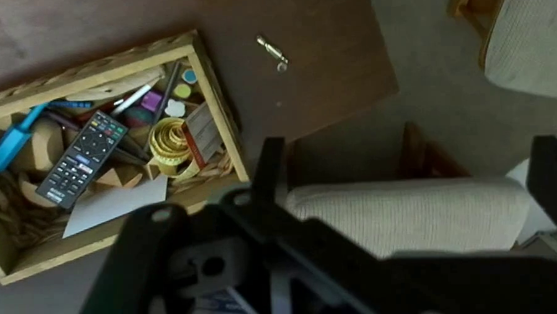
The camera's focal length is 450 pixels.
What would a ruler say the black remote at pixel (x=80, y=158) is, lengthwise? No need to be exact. 5 inches
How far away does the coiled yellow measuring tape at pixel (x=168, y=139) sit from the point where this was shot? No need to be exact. 24 inches
